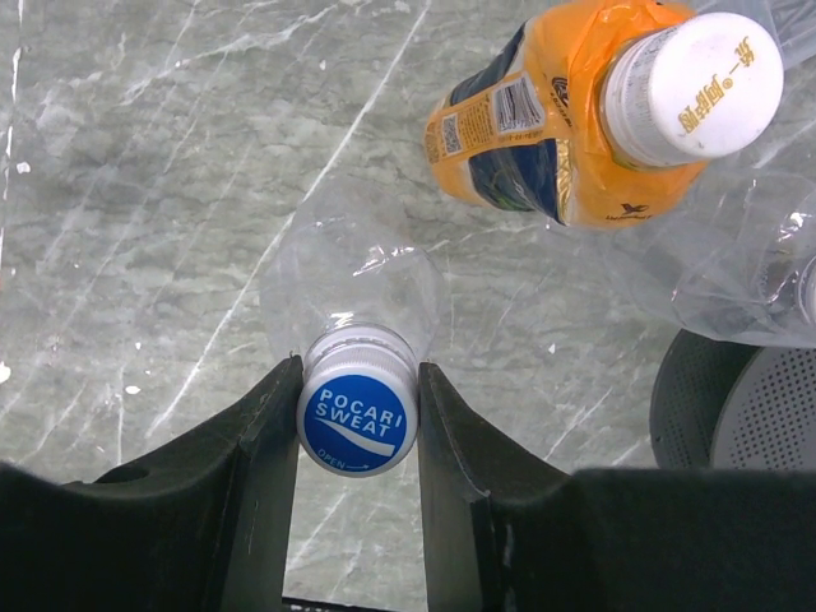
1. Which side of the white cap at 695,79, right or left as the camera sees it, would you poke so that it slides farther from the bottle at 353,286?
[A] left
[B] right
A
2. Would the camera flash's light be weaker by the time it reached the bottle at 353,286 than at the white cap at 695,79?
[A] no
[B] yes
B
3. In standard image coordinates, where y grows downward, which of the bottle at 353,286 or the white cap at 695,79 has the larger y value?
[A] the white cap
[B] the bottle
B
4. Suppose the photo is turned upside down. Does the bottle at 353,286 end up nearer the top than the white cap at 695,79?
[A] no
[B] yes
B
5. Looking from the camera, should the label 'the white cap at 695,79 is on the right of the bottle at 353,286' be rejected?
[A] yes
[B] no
B
